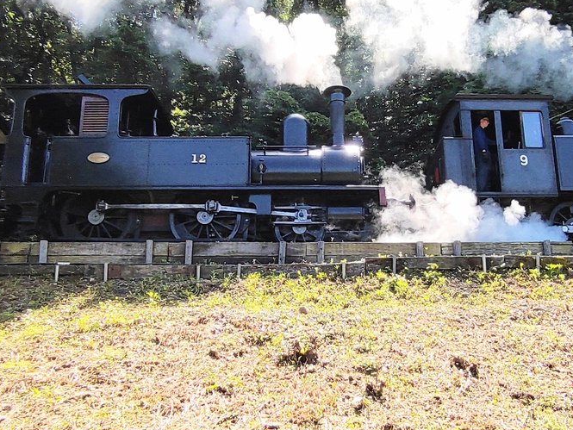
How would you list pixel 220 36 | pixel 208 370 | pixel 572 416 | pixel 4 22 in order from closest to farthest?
pixel 572 416 → pixel 208 370 → pixel 220 36 → pixel 4 22

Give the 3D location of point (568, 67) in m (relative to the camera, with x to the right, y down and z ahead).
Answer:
(7.79, -4.08, 14.24)

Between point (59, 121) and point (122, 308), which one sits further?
point (59, 121)

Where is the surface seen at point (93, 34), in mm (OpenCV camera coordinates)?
(-5685, -5458, 17436)

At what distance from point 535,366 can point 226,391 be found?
287 cm

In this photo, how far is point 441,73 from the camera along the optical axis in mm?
16162

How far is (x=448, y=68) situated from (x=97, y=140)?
978cm

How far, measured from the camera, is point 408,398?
462 centimetres

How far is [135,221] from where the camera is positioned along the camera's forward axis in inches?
429

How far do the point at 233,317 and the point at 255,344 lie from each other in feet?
2.84

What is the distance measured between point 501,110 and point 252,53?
7088 millimetres

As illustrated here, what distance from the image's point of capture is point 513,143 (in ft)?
36.2

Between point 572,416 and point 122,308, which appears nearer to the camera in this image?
point 572,416

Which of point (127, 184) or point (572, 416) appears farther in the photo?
point (127, 184)

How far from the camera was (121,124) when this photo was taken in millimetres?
10838

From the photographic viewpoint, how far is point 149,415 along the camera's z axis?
4.54 m

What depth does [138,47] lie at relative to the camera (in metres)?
16.8

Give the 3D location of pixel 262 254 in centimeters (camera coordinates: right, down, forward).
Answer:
(-35, 63, 931)

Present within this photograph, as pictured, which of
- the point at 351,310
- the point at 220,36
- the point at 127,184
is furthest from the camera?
the point at 220,36

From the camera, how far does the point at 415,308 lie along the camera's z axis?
7.13m

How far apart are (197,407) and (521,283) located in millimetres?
5352

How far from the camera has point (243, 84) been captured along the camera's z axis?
17696 millimetres

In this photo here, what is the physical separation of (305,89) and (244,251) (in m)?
8.85
